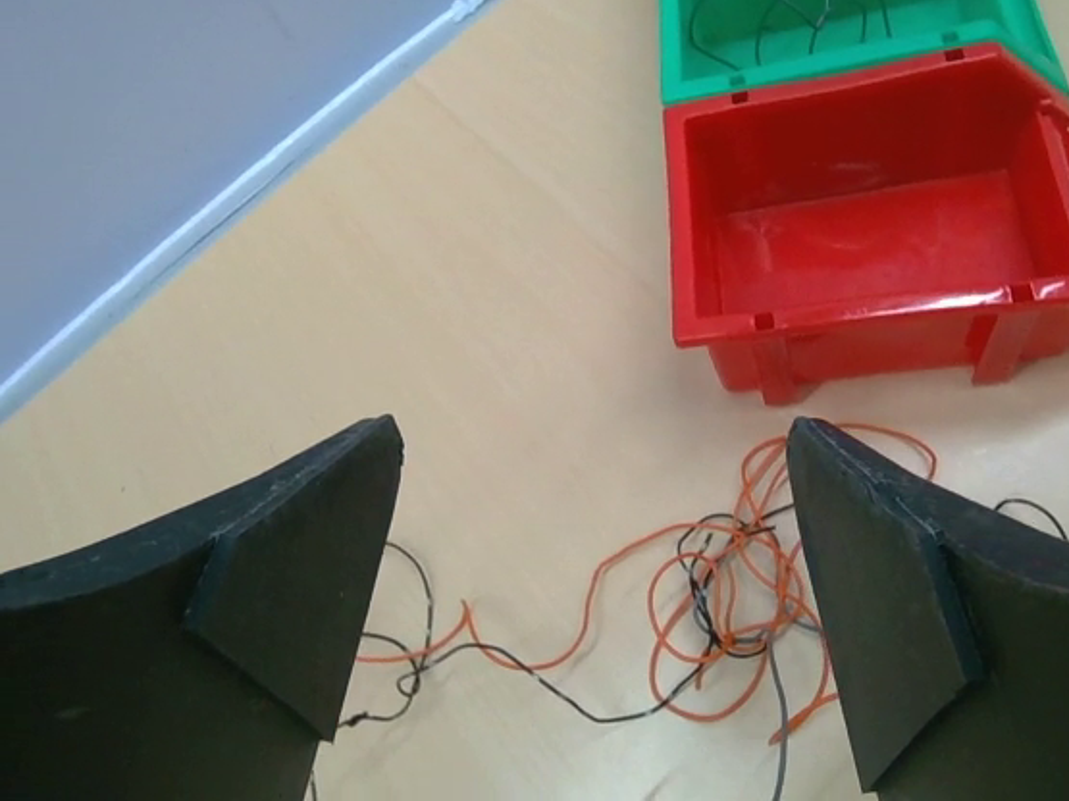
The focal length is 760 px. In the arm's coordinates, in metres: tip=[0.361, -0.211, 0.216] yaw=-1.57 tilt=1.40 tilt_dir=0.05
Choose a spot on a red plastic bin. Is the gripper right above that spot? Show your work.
Red plastic bin: pixel (888, 218)
Going straight down, the gripper lands at: (741, 605)
Error right in the picture ≈ 0.089 m
Error up in the picture ≈ 0.176 m
Picture right, in the arm's axes = (cos(yaw), sin(yaw)) = (cos(-1.57), sin(-1.57)) = (0.001, -1.000)
Picture up, in the arm's axes = (-sin(yaw), cos(yaw)) = (1.000, 0.001)
Move = error right × picture right + error up × picture up = 0.089 × (0.001, -1.000) + 0.176 × (1.000, 0.001) = (0.176, -0.089) m
Goal = tip + move = (0.361, -0.211) + (0.176, -0.089) = (0.537, -0.300) m
Length of the move = √(0.176² + (-0.089)²) = 0.197 m
Lined up (within 0.02 m)? 0.197 ≥ 0.02, so no
